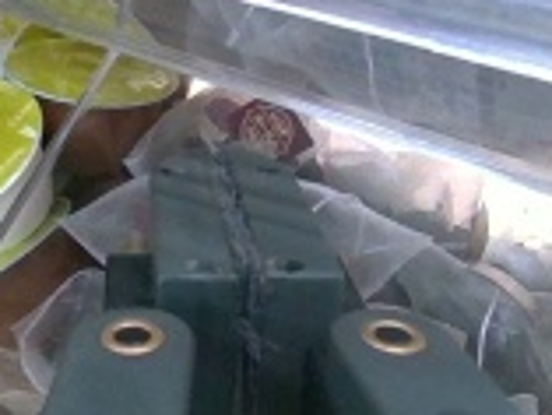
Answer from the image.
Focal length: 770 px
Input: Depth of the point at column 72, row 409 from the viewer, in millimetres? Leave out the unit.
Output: 59
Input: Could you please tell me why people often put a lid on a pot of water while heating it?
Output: A lid keeps the heat in, so the water boils sooner.
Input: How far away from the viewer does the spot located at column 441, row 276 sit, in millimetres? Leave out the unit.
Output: 183
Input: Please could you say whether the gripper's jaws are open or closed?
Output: Closed, or very nearly so.
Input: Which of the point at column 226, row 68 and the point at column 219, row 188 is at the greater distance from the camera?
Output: point at column 226, row 68
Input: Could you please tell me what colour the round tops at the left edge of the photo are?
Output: They are yellow-green.
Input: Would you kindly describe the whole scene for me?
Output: A dark green gripper reaches up from the bottom of the view towards some clear, crinkly wrapping with a small dark red patch bearing a pale design. Tubs or cups with bright tops sit on the left, and a clear, shiny panel or edge slants across the top. The picture is rather blurry, with bright light on the right.
